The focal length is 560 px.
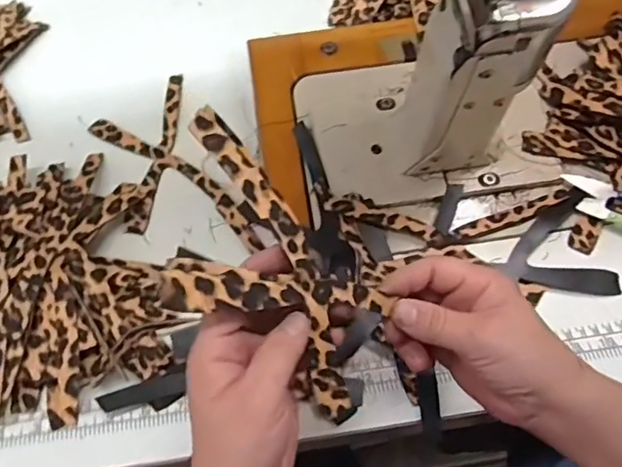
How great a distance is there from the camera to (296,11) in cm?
60.0

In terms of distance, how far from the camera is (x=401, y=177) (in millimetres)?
467

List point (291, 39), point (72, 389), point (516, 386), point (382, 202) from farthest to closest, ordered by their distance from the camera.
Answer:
point (291, 39), point (382, 202), point (72, 389), point (516, 386)

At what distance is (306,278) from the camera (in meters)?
0.30

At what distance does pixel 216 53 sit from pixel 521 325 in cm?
41.1

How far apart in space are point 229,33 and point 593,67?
1.155ft

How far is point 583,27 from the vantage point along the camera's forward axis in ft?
1.73

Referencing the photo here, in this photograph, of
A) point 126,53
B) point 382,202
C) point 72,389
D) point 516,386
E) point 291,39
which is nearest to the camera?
point 516,386

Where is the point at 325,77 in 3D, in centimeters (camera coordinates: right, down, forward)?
(1.3, -13.9, 50.6)

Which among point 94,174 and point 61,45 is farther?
point 61,45

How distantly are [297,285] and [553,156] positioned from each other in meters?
0.28

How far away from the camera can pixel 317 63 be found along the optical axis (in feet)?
1.70

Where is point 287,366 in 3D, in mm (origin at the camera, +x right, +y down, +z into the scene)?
(-12, 67, 280)

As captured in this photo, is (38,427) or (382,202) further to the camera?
(382,202)

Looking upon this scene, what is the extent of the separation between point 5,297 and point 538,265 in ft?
1.31

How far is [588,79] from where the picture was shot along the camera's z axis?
466 mm

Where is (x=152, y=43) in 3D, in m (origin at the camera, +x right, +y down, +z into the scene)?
(-0.165, -0.197, 0.588)

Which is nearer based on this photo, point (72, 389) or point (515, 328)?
point (515, 328)

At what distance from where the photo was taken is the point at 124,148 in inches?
20.06

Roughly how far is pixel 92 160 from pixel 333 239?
0.23 meters

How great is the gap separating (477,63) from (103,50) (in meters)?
0.41

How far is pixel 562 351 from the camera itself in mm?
312

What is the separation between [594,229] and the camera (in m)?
0.45
